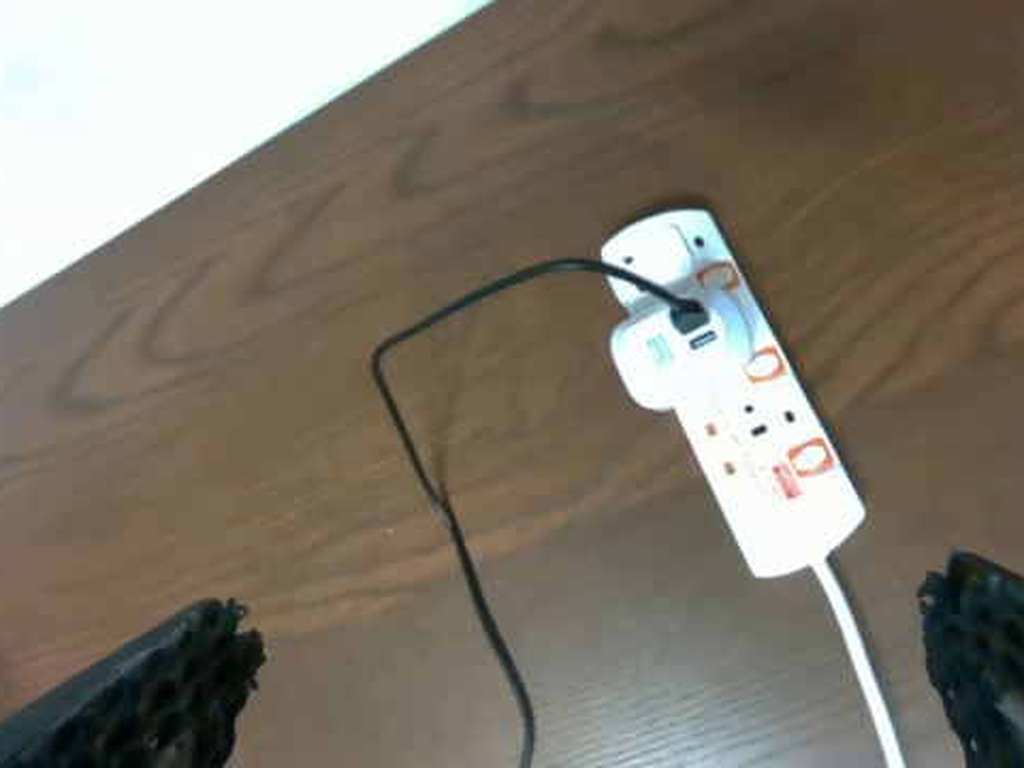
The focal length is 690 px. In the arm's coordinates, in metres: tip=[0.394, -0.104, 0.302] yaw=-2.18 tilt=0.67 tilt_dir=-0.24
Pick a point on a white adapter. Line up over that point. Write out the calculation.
White adapter: pixel (707, 372)
Where the gripper would land: (716, 546)
Gap right in the image ≈ 0.002 m
Gap up in the image ≈ 0.086 m
Image right, in the arm's axes = (cos(yaw), sin(yaw)) = (cos(-2.18), sin(-2.18)) = (-0.572, -0.820)
Image up, in the arm's axes = (-sin(yaw), cos(yaw)) = (0.820, -0.572)
Move = gap right × image right + gap up × image up = 0.002 × (-0.572, -0.820) + 0.086 × (0.820, -0.572) = (0.069, -0.051) m
Goal = tip + move = (0.394, -0.104) + (0.069, -0.051) = (0.463, -0.155) m
Length of the move = √(0.069² + (-0.051)²) = 0.086 m
Lined up already (within 0.02 m)? 0.086 ≥ 0.02, so no
